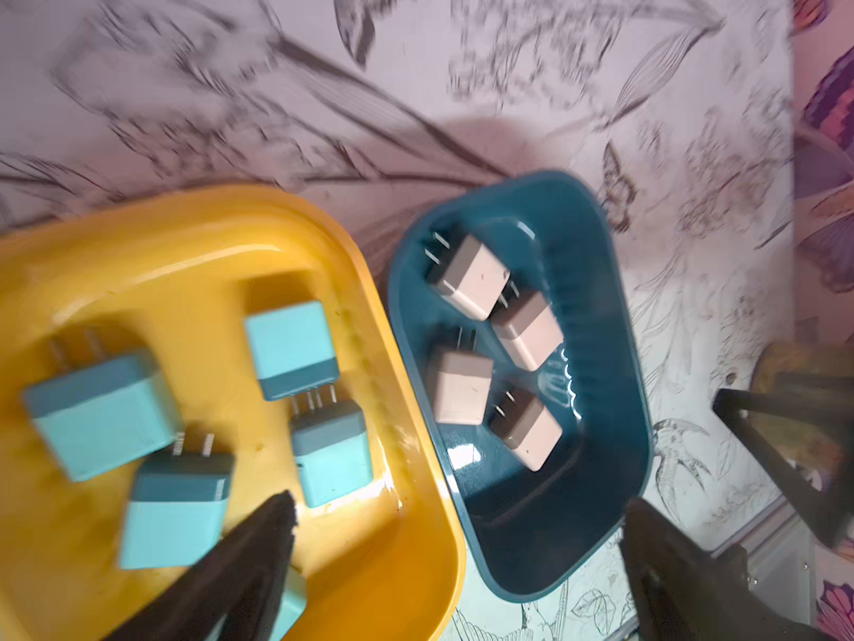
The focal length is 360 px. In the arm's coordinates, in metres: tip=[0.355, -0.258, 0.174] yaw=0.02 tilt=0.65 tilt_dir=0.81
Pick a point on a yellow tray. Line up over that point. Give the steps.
Yellow tray: at (158, 270)
Going straight down, the gripper lands at: (352, 397)
Error right in the image ≈ -0.095 m
Error up in the image ≈ 0.070 m
Image right, in the arm's axes = (cos(yaw), sin(yaw)) = (cos(0.02), sin(0.02)) = (1.000, 0.020)
Image up, in the arm's axes = (-sin(yaw), cos(yaw)) = (-0.020, 1.000)
Move = error right × image right + error up × image up = -0.095 × (1.000, 0.020) + 0.070 × (-0.020, 1.000) = (-0.096, 0.068) m
New position = tip + move = (0.355, -0.258) + (-0.096, 0.068) = (0.259, -0.190) m
Length of the move = √((-0.096)² + 0.068²) = 0.118 m
Lined up before moving (within 0.02 m)? 0.118 ≥ 0.02, so no
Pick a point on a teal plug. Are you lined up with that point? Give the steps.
Teal plug: at (290, 335)
Going straight down, the gripper lands at: (352, 397)
Error right in the image ≈ -0.035 m
Error up in the image ≈ 0.039 m
Image right, in the arm's axes = (cos(yaw), sin(yaw)) = (cos(0.02), sin(0.02)) = (1.000, 0.020)
Image up, in the arm's axes = (-sin(yaw), cos(yaw)) = (-0.020, 1.000)
Move = error right × image right + error up × image up = -0.035 × (1.000, 0.020) + 0.039 × (-0.020, 1.000) = (-0.036, 0.038) m
New position = tip + move = (0.355, -0.258) + (-0.036, 0.038) = (0.319, -0.220) m
Length of the move = √((-0.036)² + 0.038²) = 0.052 m
Lined up (within 0.02 m)? 0.052 ≥ 0.02, so no
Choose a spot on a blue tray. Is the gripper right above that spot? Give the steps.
Blue tray: at (539, 519)
Going straight down, the gripper lands at: (352, 397)
Error right in the image ≈ 0.143 m
Error up in the image ≈ -0.107 m
Image right, in the arm's axes = (cos(yaw), sin(yaw)) = (cos(0.02), sin(0.02)) = (1.000, 0.020)
Image up, in the arm's axes = (-sin(yaw), cos(yaw)) = (-0.020, 1.000)
Move = error right × image right + error up × image up = 0.143 × (1.000, 0.020) + (-0.107) × (-0.020, 1.000) = (0.145, -0.104) m
New position = tip + move = (0.355, -0.258) + (0.145, -0.104) = (0.500, -0.362) m
Length of the move = √(0.145² + (-0.104)²) = 0.178 m
Lined up (within 0.02 m)? 0.178 ≥ 0.02, so no
